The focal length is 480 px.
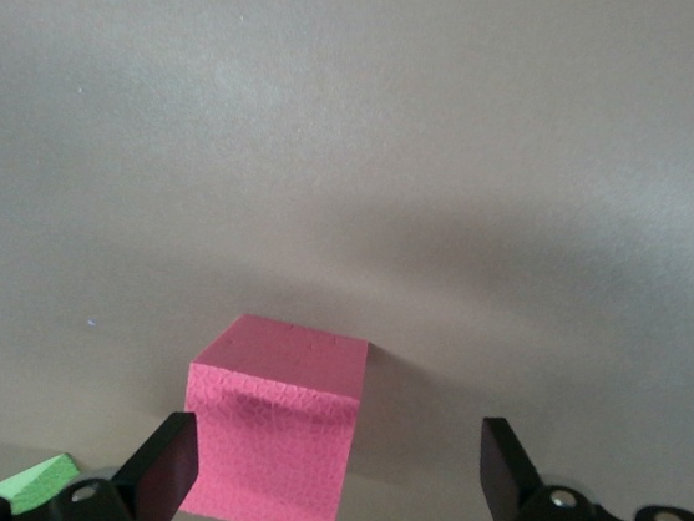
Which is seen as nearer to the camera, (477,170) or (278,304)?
(477,170)

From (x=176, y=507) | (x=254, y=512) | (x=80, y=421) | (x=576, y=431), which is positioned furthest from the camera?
(x=80, y=421)

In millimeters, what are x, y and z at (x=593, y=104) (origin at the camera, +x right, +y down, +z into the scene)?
(102, -64, 193)

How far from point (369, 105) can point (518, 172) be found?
0.069 meters

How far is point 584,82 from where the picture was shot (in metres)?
0.192

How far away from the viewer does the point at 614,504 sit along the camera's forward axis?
224mm

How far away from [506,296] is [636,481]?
112mm

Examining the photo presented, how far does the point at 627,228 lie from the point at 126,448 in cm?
25.7

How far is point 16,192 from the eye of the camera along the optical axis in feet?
0.737

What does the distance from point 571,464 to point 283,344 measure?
148mm

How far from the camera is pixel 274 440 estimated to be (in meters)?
0.171

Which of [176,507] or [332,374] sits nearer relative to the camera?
[176,507]

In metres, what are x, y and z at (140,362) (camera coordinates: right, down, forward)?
(-0.098, 0.049, 0.235)

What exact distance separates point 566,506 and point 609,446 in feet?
0.481

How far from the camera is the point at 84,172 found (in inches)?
8.65

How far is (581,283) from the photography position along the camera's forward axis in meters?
0.207

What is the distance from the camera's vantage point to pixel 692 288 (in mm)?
202

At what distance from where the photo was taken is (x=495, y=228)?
206mm

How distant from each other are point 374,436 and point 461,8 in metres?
0.193

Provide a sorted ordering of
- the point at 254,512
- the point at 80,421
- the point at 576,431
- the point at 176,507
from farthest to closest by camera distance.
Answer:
the point at 80,421 > the point at 576,431 > the point at 254,512 > the point at 176,507

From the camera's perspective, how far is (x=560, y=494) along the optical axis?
0.338 ft

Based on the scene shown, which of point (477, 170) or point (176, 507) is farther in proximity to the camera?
point (477, 170)

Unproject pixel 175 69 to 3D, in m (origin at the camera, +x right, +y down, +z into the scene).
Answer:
(-0.073, -0.081, 0.207)
